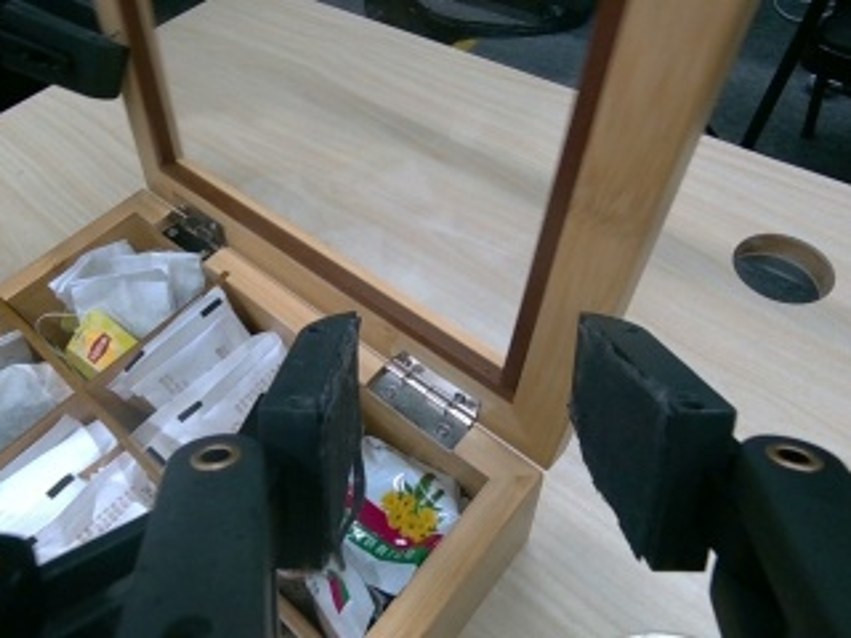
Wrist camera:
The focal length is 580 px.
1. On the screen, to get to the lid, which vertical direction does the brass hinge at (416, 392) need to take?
Up
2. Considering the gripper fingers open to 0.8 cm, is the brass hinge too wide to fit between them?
Yes
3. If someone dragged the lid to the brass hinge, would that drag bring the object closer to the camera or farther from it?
Closer
